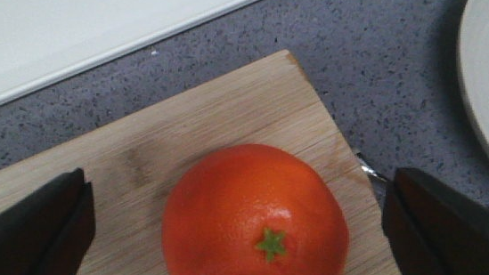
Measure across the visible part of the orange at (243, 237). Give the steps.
Actual size ≈ 6.9 cm
Endpoints: (162, 237), (347, 237)
Size in pixels = 347 − 162 = 185 px
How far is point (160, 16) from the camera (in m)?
0.248
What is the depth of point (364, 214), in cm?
20.6
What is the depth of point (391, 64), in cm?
25.5
